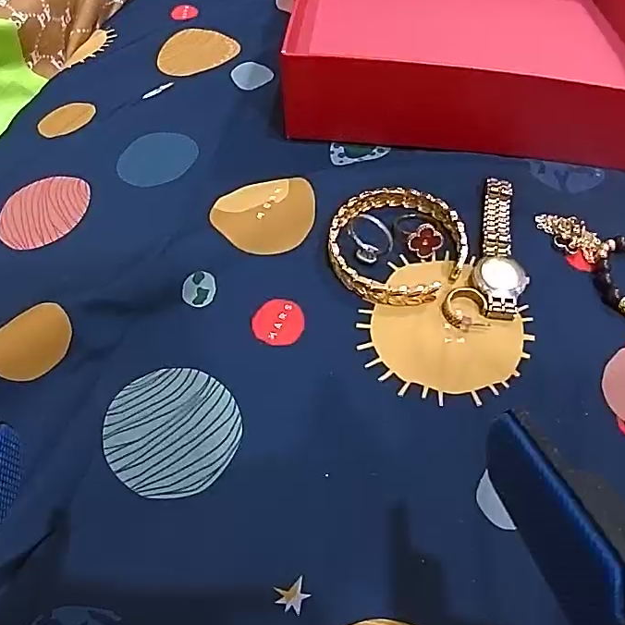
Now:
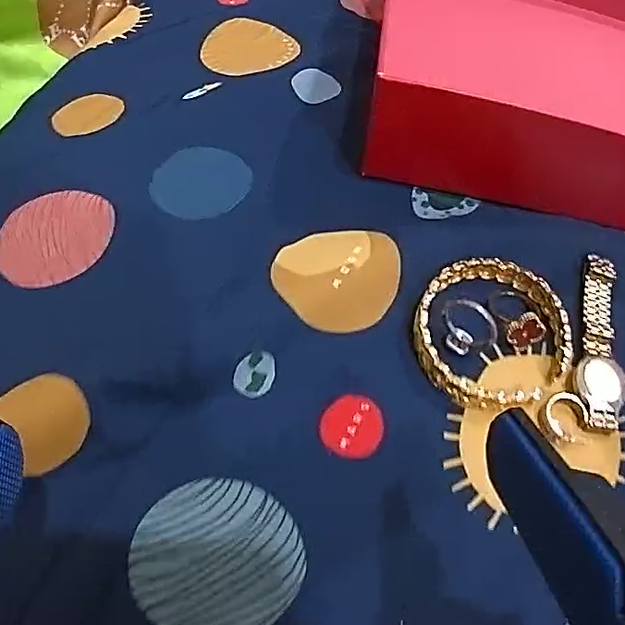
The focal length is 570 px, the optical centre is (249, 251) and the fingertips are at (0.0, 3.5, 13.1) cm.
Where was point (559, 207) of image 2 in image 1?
[463, 145]
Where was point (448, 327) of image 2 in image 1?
[356, 243]
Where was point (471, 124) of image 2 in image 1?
[375, 84]
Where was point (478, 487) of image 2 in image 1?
[388, 364]
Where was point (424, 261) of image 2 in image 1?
[336, 195]
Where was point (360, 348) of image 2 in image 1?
[284, 264]
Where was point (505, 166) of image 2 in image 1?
[410, 116]
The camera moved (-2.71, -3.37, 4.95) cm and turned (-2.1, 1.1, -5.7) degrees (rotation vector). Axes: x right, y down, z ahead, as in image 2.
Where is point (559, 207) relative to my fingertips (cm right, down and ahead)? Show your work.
Same point in image 1: (463, 145)
Lens distortion: too large to triangulate
Depth ≈ 21.2 cm
Right of the camera ≈ 12.9 cm
Down from the camera ≈ -1.8 cm
From the fingertips = (right, down, depth) − fingertips = (12.9, -1.8, 21.2) − (0.0, 3.5, 13.1) = (12.9, -5.3, 8.1) cm
Between the fingers? no
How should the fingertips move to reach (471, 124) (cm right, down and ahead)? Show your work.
Same point in image 1: (375, 84)
Lens distortion: too large to triangulate
Depth ≈ 19.4 cm
Right of the camera ≈ 8.1 cm
Down from the camera ≈ -4.6 cm
From the fingertips = (right, down, depth) − fingertips = (8.1, -4.6, 19.4) − (0.0, 3.5, 13.1) = (8.1, -8.1, 6.3) cm
Between the fingers? no
